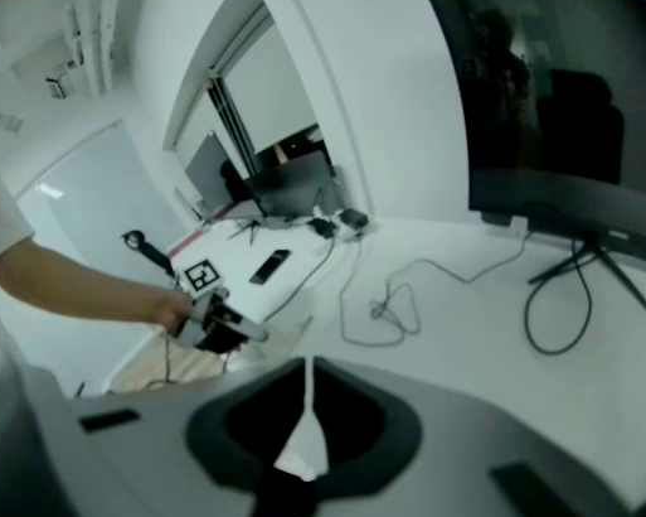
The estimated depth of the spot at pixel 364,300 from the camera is 0.374 m.
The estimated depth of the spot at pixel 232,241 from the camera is 0.965 m.
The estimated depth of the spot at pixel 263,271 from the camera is 0.579 m.
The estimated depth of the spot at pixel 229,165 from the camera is 0.567 m.
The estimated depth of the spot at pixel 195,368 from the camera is 1.263 m.
